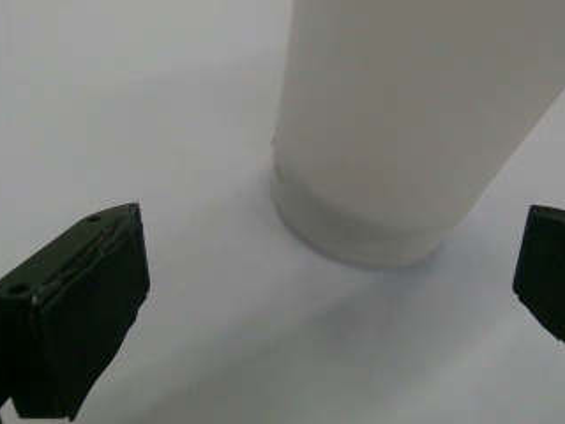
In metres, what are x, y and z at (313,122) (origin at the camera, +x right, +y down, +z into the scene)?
(0.011, -0.030, 0.130)

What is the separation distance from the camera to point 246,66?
0.763 ft

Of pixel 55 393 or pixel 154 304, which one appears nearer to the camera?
pixel 55 393

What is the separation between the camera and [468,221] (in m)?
0.181

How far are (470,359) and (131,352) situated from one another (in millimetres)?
123

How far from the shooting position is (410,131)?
0.371 ft

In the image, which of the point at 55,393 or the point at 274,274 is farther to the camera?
the point at 274,274

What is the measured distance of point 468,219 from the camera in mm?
181

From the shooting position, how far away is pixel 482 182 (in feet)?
0.451

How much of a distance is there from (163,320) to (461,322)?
11.5cm

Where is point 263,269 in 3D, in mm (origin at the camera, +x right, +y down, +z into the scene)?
(-7, 23, 155)

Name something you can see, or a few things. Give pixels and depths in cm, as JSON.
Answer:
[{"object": "cylinder", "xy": [410, 113], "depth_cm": 10.9}]

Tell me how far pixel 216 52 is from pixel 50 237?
147 millimetres

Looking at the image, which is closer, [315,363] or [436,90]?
[436,90]

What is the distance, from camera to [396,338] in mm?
143

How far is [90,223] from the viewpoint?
86 millimetres

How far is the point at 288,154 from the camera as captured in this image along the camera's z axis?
14.9 cm

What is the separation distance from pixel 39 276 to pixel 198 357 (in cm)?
7.9
